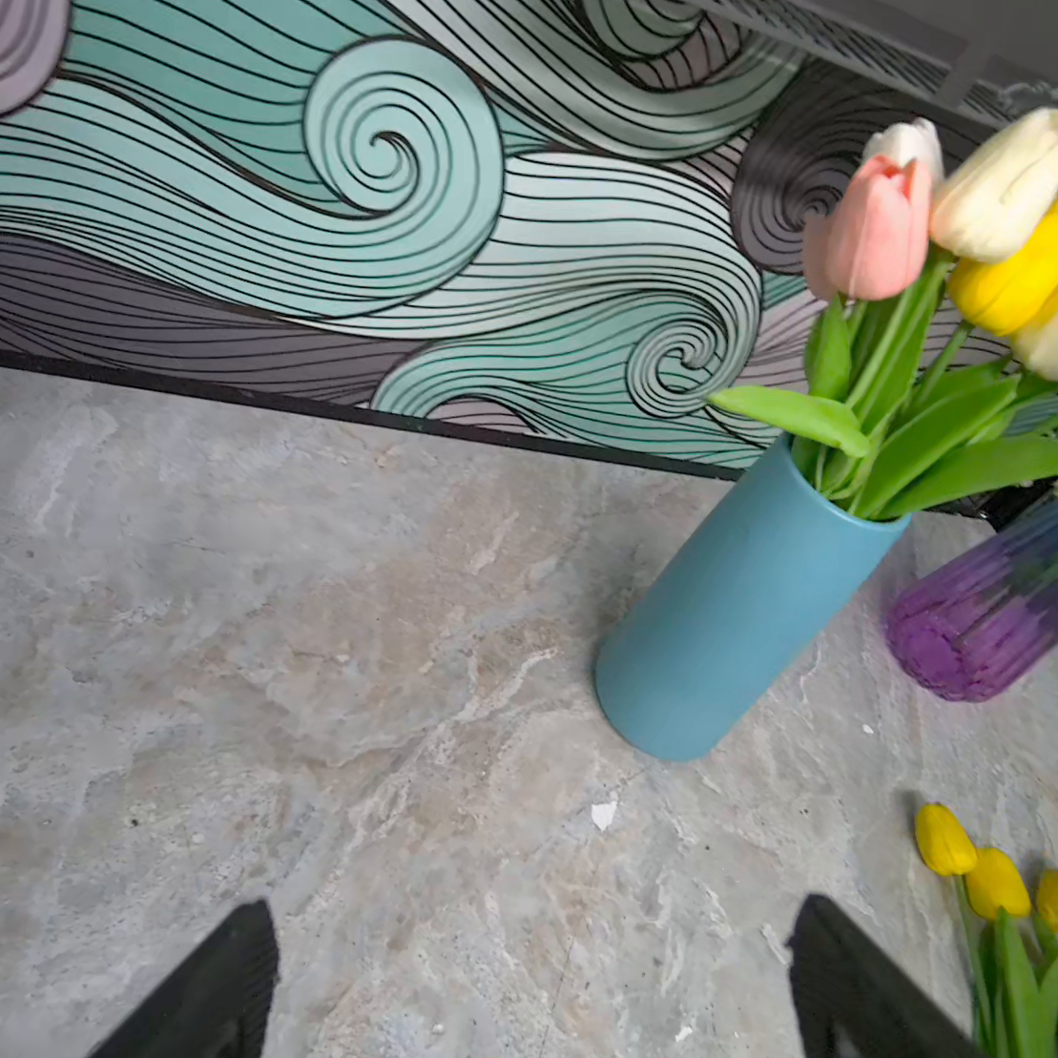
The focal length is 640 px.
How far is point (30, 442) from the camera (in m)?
0.446
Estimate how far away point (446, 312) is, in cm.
53.4
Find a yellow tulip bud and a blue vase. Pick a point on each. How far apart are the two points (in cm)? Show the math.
Yellow tulip bud: at (942, 839), depth ≈ 44.3 cm
Blue vase: at (777, 560), depth ≈ 31.1 cm
Difference across the image ≈ 24.5 cm
Depth difference = 44.3 − 31.1 = 13.2 cm
Total distance = √(difference across the image² + depth difference²) = √(24.5² + 13.2²) = 27.8 cm
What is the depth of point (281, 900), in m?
0.329
